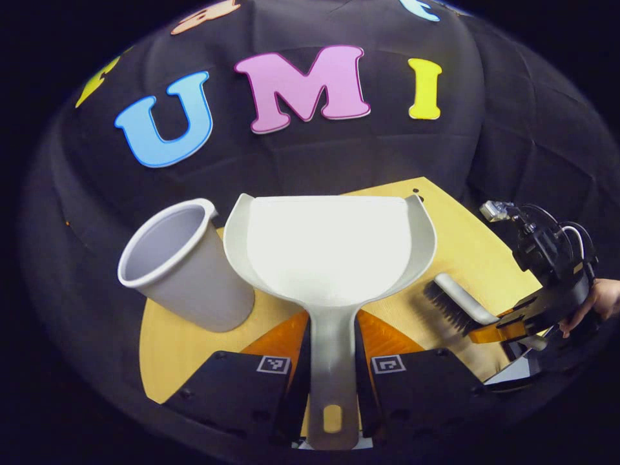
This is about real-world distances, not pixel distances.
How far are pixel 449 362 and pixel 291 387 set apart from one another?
0.066m

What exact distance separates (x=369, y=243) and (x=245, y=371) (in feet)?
0.431

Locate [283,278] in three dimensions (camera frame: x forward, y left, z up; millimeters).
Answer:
(153, 21, -39)

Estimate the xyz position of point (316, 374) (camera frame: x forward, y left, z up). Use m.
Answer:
(0.086, -0.001, -0.086)

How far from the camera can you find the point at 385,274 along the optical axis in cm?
14.7

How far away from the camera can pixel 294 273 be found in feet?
0.504

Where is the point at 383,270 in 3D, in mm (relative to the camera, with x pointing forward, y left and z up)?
(148, -56, -34)

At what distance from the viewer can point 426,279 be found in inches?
13.44

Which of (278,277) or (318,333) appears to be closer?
(318,333)

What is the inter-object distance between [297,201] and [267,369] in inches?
5.52

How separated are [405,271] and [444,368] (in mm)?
100

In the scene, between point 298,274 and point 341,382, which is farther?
point 298,274

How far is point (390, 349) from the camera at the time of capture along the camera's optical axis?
83 mm

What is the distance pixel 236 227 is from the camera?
0.155m

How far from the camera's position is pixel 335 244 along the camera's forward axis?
0.159m

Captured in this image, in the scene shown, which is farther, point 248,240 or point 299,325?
point 248,240

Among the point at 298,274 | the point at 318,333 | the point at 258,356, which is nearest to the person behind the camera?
the point at 258,356

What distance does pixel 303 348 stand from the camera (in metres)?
0.092

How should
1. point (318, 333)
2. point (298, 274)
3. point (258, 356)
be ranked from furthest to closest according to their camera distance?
point (298, 274) > point (318, 333) > point (258, 356)

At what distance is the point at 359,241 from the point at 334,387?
118 millimetres

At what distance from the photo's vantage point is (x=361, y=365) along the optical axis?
7.4 centimetres

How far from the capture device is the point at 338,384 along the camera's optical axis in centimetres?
8.0

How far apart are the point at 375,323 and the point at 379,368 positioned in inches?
2.04
